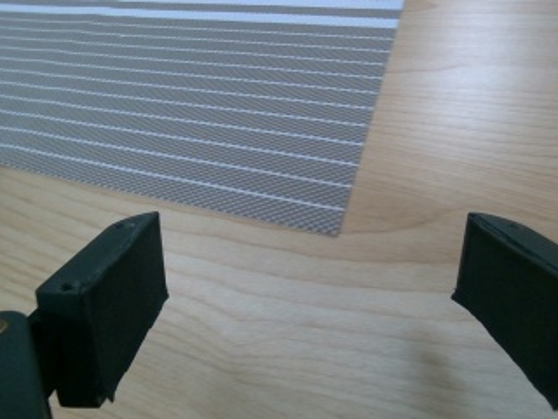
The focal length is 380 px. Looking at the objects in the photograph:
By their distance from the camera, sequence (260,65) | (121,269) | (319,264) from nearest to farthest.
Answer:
1. (121,269)
2. (319,264)
3. (260,65)

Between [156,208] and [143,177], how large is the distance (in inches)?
0.87

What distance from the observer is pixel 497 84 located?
18.6 cm

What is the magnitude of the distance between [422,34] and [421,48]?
0.015 meters

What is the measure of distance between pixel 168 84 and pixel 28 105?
91 millimetres

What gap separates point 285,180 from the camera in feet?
0.552

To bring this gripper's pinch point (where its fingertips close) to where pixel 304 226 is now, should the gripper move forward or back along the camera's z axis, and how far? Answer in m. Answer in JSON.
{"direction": "forward", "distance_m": 0.040}

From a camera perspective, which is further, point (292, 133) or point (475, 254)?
point (292, 133)

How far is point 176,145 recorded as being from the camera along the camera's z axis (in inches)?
7.56

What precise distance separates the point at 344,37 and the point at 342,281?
0.160 m

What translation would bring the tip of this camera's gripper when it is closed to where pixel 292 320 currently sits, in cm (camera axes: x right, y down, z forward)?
(-0.5, 3.2, 1.9)

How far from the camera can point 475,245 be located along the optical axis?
0.292 feet

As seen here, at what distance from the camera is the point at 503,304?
80 millimetres

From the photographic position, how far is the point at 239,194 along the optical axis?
0.167m

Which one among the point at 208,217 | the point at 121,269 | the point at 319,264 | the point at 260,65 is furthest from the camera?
the point at 260,65

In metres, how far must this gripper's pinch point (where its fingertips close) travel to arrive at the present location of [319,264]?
0.033

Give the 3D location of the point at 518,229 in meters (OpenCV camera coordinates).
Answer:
(0.053, 0.004, 0.083)

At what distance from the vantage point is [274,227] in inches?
6.08

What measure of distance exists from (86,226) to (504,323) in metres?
0.163

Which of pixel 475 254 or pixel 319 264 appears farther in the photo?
pixel 319 264

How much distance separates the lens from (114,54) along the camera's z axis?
256 mm

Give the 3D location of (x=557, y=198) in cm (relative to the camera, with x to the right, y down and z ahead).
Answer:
(10.6, -0.4, 14.4)

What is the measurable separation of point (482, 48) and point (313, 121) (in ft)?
0.344

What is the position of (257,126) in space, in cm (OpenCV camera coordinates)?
(-1.1, -4.2, 19.2)

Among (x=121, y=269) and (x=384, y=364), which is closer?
(x=121, y=269)

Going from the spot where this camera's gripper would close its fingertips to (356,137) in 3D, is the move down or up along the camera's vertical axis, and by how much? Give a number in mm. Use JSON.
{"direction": "up", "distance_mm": 40}

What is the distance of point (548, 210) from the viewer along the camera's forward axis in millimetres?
141
